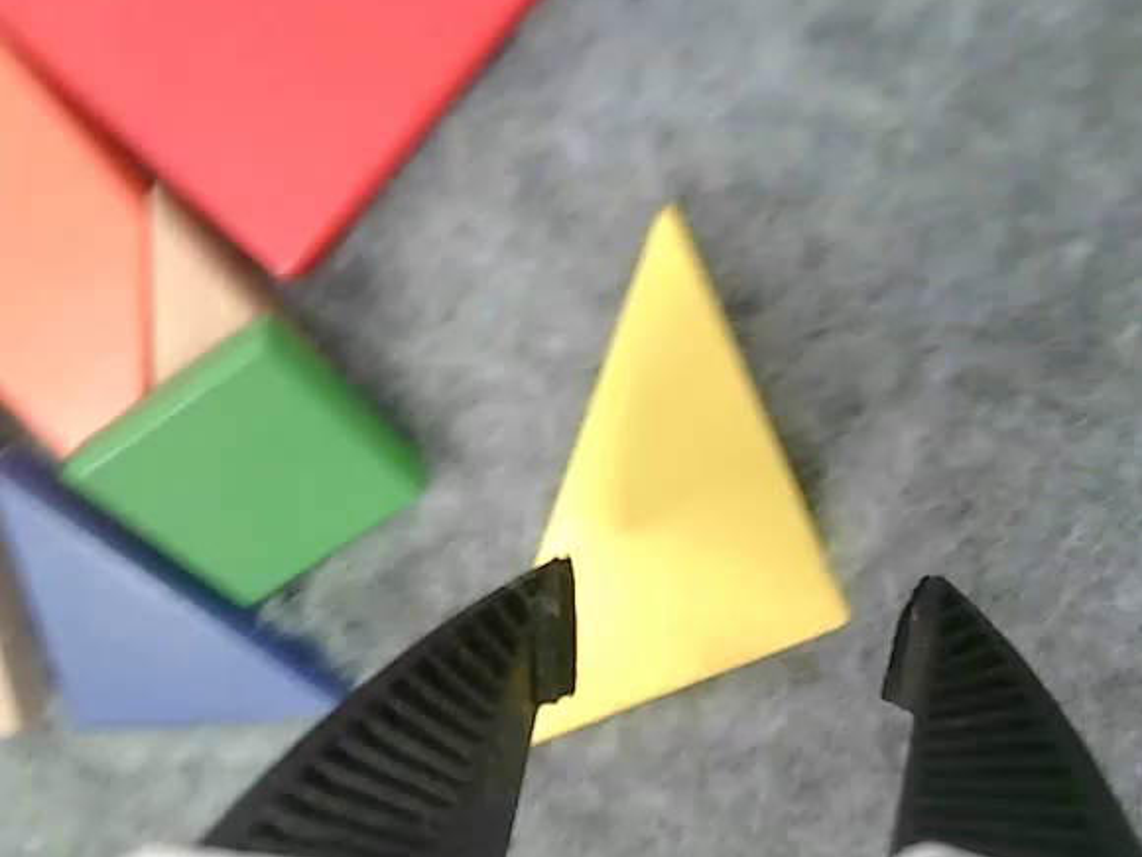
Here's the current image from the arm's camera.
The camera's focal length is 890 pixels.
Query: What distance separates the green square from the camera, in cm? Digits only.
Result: 13.3
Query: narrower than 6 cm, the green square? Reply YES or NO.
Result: YES
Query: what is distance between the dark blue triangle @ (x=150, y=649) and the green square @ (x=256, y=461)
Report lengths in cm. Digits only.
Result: 3.9
